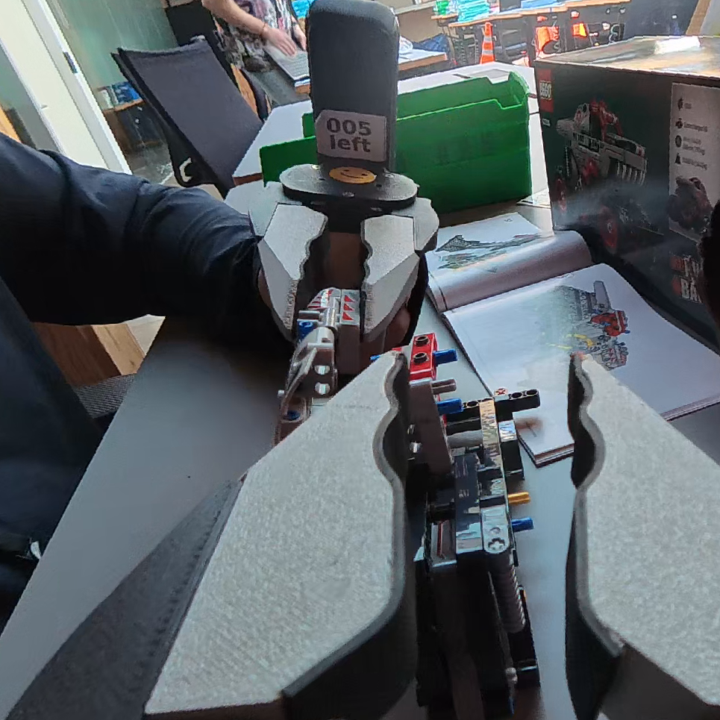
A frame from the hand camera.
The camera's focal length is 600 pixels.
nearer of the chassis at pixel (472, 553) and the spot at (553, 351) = the chassis at pixel (472, 553)
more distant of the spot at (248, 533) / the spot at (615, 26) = the spot at (615, 26)
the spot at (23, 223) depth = 513 mm
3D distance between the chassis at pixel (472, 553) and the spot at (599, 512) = 79 mm
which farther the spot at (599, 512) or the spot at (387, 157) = the spot at (387, 157)
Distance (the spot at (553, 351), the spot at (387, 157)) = 151 mm
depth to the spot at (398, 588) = 74 mm
